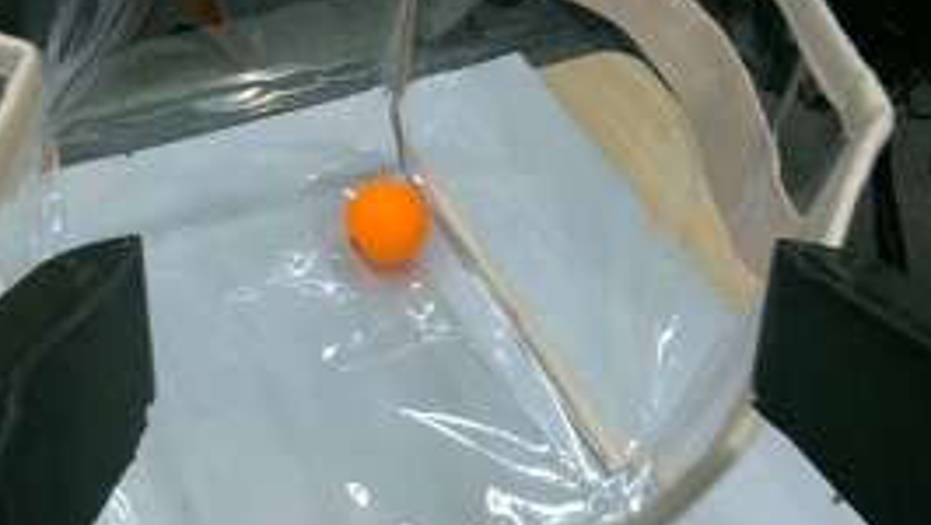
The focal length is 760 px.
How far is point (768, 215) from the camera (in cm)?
20.0
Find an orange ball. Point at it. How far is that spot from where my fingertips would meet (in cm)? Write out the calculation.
Where the fingertips would meet: pixel (450, 274), depth ≈ 11.2 cm
Orange ball: pixel (383, 211), depth ≈ 36.4 cm
Forward = object depth - fingertip depth = 36.4 - 11.2 = 25.2 cm
Right of the fingertips ≈ -1.2 cm
Down from the fingertips ≈ -1.5 cm
Straight-line distance = √(forward² + right² + down²) = √(25.2² + (-1.2)² + (-1.5)²) = 25.3 cm
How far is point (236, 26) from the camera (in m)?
0.327
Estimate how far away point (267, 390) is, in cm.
32.9
